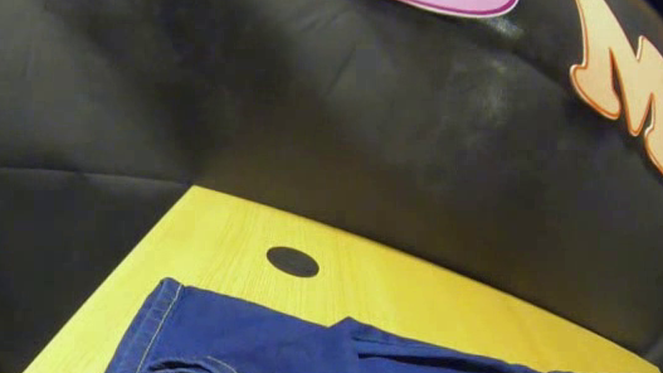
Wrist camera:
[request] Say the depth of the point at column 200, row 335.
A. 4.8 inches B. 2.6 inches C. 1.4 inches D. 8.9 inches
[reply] D
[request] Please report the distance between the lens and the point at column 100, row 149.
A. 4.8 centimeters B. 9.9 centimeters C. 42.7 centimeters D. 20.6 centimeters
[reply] C
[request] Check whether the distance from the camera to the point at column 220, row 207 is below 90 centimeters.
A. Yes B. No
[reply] A
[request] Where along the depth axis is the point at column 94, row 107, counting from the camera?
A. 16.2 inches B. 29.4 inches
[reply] A
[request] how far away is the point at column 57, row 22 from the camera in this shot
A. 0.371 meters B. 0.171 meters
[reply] A
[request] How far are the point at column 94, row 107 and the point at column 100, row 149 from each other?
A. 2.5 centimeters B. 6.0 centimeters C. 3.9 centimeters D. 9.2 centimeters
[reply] B
